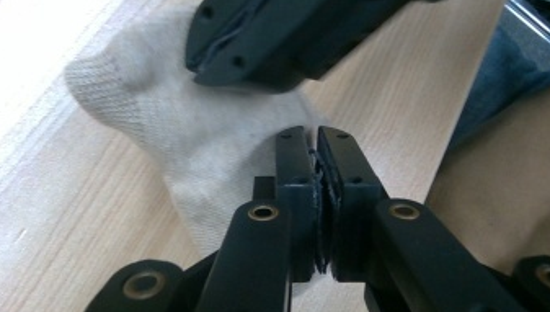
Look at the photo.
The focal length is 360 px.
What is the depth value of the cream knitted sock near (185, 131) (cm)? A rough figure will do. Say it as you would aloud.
Eight centimetres
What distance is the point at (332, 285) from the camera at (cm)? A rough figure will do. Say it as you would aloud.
Thirteen centimetres
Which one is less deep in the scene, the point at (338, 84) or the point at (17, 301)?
The point at (17, 301)
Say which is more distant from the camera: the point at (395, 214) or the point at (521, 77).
The point at (521, 77)
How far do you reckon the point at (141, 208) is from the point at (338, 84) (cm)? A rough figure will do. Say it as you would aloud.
Nine centimetres
